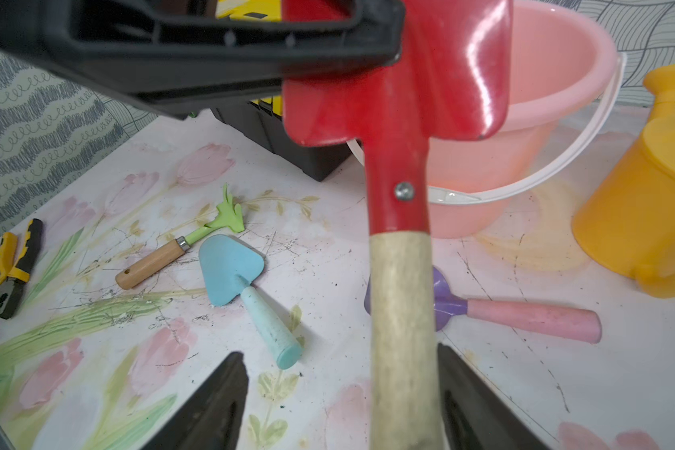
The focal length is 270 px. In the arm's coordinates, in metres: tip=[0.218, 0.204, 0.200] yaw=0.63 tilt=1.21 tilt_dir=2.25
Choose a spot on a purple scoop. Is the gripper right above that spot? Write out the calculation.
Purple scoop: pixel (449, 305)
Going straight down, the gripper lands at: (370, 430)
Offset right in the image ~ 0.089 m
Offset up in the image ~ 0.093 m
Image right, in the arm's axes = (cos(yaw), sin(yaw)) = (cos(0.63), sin(0.63)) = (0.808, 0.589)
Image up, in the arm's axes = (-sin(yaw), cos(yaw)) = (-0.589, 0.808)
Move = offset right * image right + offset up * image up = 0.089 * (0.808, 0.589) + 0.093 * (-0.589, 0.808) = (0.017, 0.128) m
New position = tip + move = (0.218, 0.204) + (0.017, 0.128) = (0.235, 0.332) m
Length of the move = sqrt(0.017**2 + 0.128**2) = 0.129 m
Lined up (within 0.02 m)? 0.129 >= 0.02, so no
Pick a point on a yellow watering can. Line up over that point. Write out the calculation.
Yellow watering can: pixel (649, 225)
Going straight down, the gripper lands at: (370, 430)
Offset right in the image ~ 0.256 m
Offset up in the image ~ 0.124 m
Image right, in the arm's axes = (cos(yaw), sin(yaw)) = (cos(0.63), sin(0.63)) = (0.808, 0.589)
Image up, in the arm's axes = (-sin(yaw), cos(yaw)) = (-0.589, 0.808)
Move = offset right * image right + offset up * image up = 0.256 * (0.808, 0.589) + 0.124 * (-0.589, 0.808) = (0.134, 0.251) m
New position = tip + move = (0.218, 0.204) + (0.134, 0.251) = (0.352, 0.455) m
Length of the move = sqrt(0.134**2 + 0.251**2) = 0.285 m
Lined up before moving (within 0.02 m)? 0.285 >= 0.02, so no
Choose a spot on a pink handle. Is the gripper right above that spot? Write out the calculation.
Pink handle: pixel (575, 323)
Going straight down, the gripper lands at: (370, 430)
Offset right in the image ~ 0.181 m
Offset up in the image ~ 0.063 m
Image right, in the arm's axes = (cos(yaw), sin(yaw)) = (cos(0.63), sin(0.63)) = (0.808, 0.589)
Image up, in the arm's axes = (-sin(yaw), cos(yaw)) = (-0.589, 0.808)
Move = offset right * image right + offset up * image up = 0.181 * (0.808, 0.589) + 0.063 * (-0.589, 0.808) = (0.109, 0.158) m
New position = tip + move = (0.218, 0.204) + (0.109, 0.158) = (0.327, 0.362) m
Length of the move = sqrt(0.109**2 + 0.158**2) = 0.192 m
Lined up (within 0.02 m)? 0.192 >= 0.02, so no
